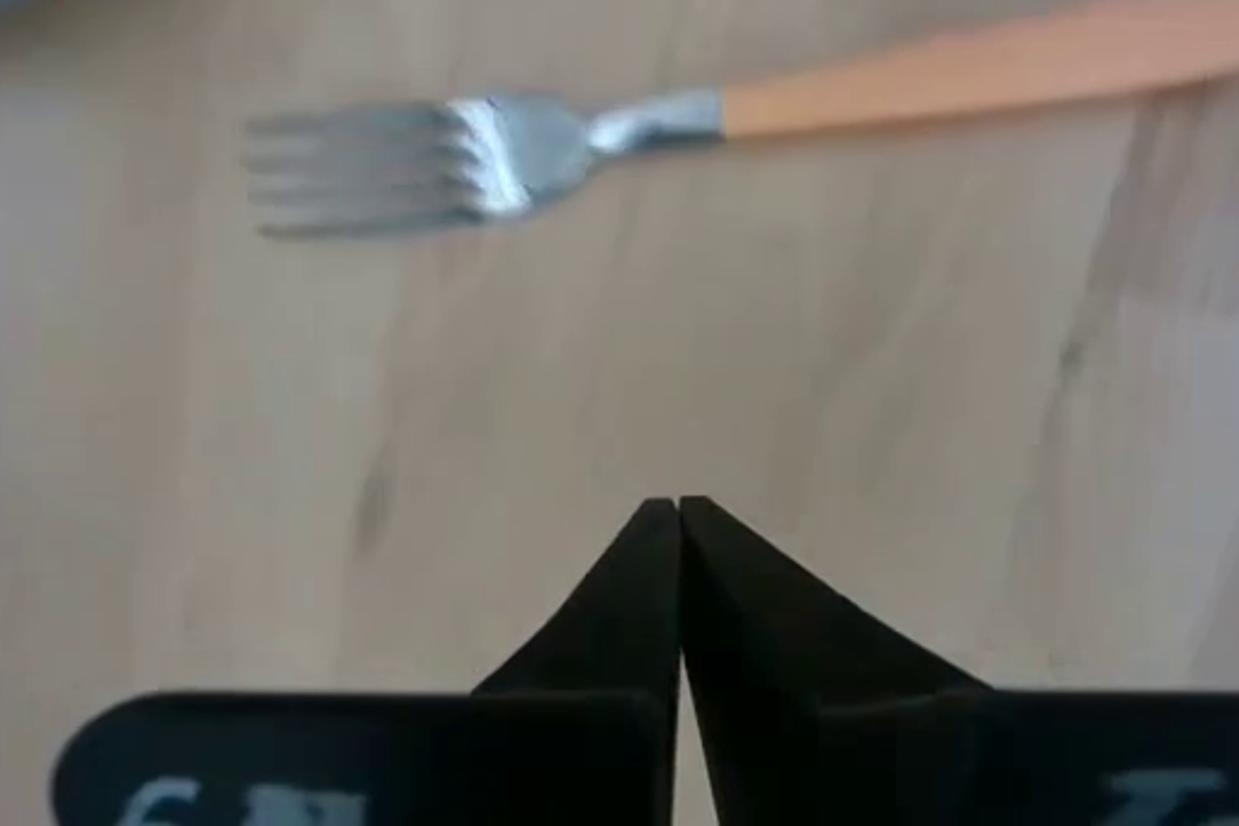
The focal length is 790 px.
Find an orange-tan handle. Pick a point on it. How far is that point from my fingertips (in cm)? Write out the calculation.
Where the fingertips would meet: pixel (665, 533), depth ≈ 11.0 cm
Orange-tan handle: pixel (1194, 27), depth ≈ 16.1 cm
Ahead = object depth - fingertip depth = 16.1 - 11.0 = 5.1 cm
Right of the fingertips ≈ 11.4 cm
Down from the fingertips ≈ -9.5 cm
Distance = √(ahead² + right² + down²) = √(5.1² + 11.4² + (-9.5)²) = 15.7 cm
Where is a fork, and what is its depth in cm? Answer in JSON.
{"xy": [399, 168], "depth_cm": 16.6}
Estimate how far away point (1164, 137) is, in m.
0.165
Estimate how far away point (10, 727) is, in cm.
19.0
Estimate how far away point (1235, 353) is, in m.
0.174
